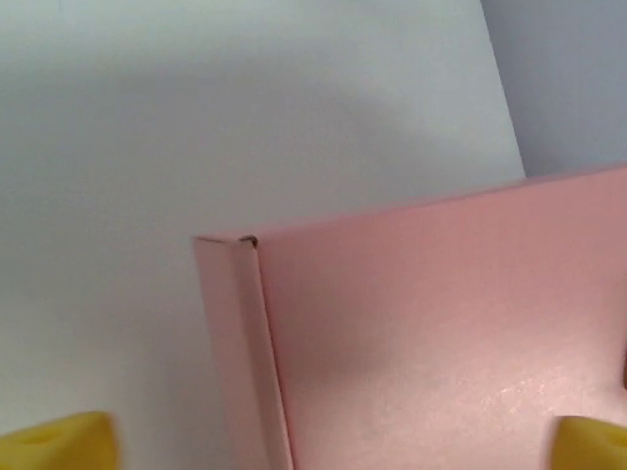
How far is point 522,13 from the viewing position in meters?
0.689

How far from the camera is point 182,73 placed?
0.200 meters

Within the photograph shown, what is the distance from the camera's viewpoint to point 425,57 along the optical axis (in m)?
0.439

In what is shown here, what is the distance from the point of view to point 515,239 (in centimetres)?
12.5

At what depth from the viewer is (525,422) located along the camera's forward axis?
0.129 meters

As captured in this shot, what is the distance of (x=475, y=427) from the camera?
4.75 inches

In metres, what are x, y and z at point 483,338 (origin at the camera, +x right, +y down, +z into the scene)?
(0.042, 0.026, 0.120)

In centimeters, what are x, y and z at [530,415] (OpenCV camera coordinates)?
(6.0, 4.9, 13.0)

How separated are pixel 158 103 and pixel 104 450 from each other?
134mm

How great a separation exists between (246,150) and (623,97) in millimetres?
612

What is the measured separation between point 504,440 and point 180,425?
10.2 centimetres

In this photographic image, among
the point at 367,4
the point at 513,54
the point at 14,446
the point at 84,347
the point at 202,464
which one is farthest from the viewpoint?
the point at 513,54

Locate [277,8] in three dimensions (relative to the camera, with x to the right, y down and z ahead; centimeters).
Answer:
(-1.9, -12.0, 26.6)

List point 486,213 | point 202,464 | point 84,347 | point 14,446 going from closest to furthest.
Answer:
1. point 14,446
2. point 486,213
3. point 84,347
4. point 202,464

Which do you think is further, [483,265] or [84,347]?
[84,347]

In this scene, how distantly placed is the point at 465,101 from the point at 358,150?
0.862 feet

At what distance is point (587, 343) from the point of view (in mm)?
141

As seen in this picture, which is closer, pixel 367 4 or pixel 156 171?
pixel 156 171

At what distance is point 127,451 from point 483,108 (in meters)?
0.534

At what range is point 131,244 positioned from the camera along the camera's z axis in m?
0.164

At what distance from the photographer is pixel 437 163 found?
41.1cm

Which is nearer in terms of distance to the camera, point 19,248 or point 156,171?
point 19,248

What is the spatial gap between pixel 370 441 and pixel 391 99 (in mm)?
295
